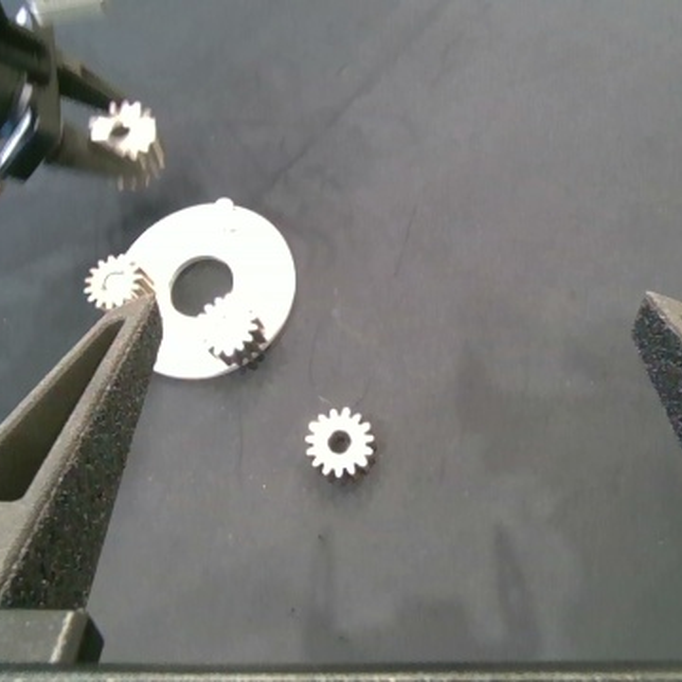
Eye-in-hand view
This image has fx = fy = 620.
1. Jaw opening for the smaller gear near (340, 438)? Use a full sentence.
The true width of the smaller gear near (340, 438) is 1.6 inches.
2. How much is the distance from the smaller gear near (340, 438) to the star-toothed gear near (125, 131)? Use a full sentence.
Measured point to point, the smaller gear near (340, 438) and the star-toothed gear near (125, 131) are 10.3 inches apart.
